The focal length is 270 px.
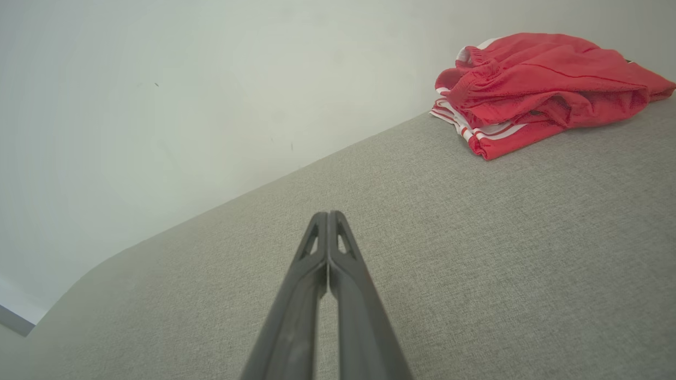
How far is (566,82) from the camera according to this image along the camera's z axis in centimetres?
24.5

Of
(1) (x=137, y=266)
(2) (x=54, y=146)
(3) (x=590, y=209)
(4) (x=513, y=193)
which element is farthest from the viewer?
(2) (x=54, y=146)

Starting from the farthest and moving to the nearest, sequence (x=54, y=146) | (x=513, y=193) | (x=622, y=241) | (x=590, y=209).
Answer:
(x=54, y=146) > (x=513, y=193) > (x=590, y=209) > (x=622, y=241)

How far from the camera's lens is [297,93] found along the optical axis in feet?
2.00

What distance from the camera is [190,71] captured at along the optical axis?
0.58 metres

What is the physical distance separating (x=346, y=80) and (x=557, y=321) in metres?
0.56

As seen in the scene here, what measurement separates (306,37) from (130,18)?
35.0cm

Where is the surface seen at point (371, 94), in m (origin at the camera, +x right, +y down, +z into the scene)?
(0.076, -0.213, 0.615)

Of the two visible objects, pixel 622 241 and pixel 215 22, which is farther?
pixel 215 22

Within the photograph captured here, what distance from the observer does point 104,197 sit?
71.5cm

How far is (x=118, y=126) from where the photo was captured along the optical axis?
632 millimetres

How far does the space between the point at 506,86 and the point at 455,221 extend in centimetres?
15.1

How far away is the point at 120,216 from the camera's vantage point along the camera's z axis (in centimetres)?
74.4

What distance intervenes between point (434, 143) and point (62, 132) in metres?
0.85

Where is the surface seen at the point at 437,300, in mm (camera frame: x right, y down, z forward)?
(69, 77, 179)

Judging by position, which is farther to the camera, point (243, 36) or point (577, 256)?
point (243, 36)

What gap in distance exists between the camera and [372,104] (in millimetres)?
626

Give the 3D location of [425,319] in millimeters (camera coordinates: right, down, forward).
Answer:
(59, 87, 172)

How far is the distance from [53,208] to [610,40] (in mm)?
1455

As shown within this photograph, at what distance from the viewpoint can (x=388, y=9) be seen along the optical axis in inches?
21.50

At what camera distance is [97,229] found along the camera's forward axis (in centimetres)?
76.1

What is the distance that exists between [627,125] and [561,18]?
18.47 inches

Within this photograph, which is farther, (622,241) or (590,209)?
(590,209)
